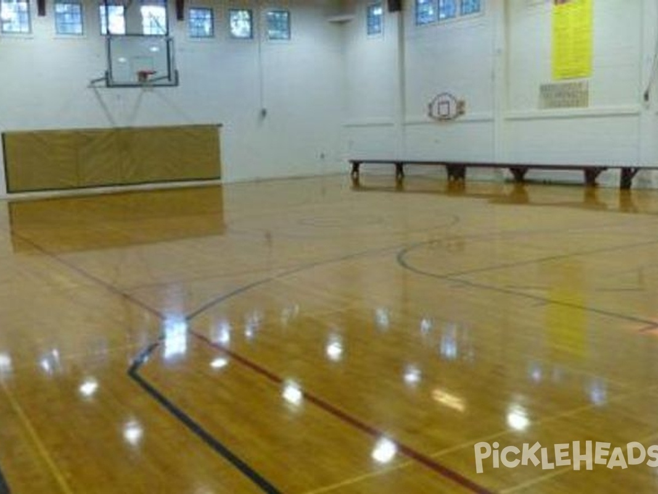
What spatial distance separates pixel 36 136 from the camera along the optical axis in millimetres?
19230

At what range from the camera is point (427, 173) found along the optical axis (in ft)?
69.6

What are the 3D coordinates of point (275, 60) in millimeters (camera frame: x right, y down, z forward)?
(-1529, -5299, 22524)

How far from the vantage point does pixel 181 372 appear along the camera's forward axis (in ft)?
15.2

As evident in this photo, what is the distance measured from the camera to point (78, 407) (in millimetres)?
4072

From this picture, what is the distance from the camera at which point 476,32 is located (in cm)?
1896

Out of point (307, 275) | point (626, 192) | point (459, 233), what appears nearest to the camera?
point (307, 275)

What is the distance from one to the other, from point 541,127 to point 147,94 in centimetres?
999

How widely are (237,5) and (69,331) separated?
17.6m

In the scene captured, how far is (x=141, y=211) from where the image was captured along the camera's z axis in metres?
14.6

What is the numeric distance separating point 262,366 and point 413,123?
17.6m

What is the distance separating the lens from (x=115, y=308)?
6.41 metres

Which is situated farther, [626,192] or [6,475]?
[626,192]

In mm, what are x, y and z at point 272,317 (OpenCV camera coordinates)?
(-426, 525, 5932)

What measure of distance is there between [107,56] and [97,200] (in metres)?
4.18

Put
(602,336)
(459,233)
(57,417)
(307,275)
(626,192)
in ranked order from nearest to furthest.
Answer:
(57,417), (602,336), (307,275), (459,233), (626,192)

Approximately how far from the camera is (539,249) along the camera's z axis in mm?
8566

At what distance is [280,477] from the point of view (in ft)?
10.3

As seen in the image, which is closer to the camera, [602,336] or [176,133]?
[602,336]

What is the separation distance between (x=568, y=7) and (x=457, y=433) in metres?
14.9

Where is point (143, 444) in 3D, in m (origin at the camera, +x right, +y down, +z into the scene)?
(-0.83, 0.88, 3.53)

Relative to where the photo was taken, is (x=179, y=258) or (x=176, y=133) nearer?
(x=179, y=258)

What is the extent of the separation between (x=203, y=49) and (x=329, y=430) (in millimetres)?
18993
